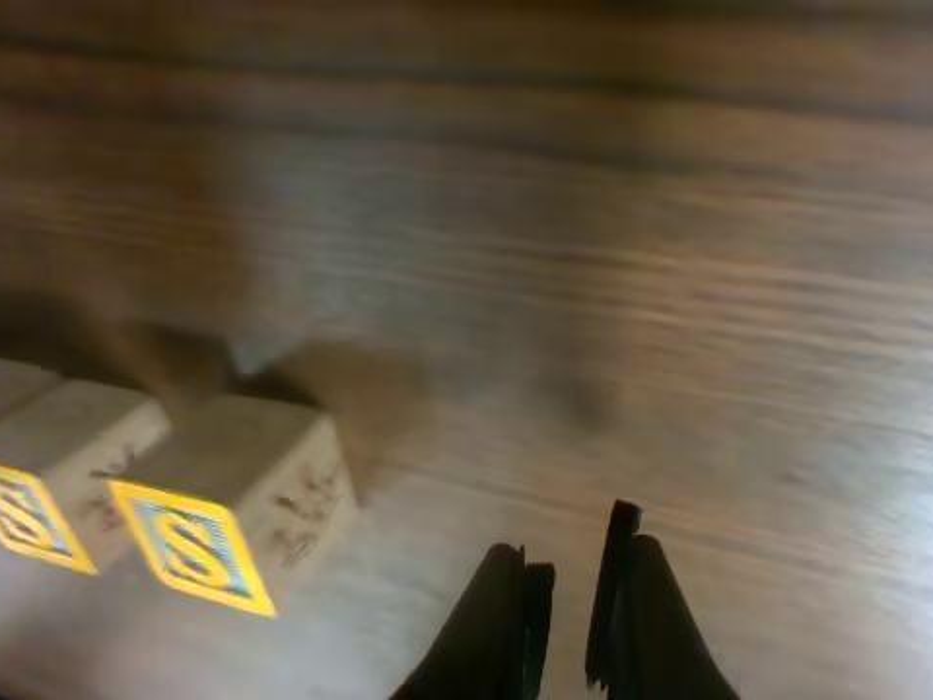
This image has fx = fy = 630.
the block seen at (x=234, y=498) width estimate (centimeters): 5
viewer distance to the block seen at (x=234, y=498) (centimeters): 12
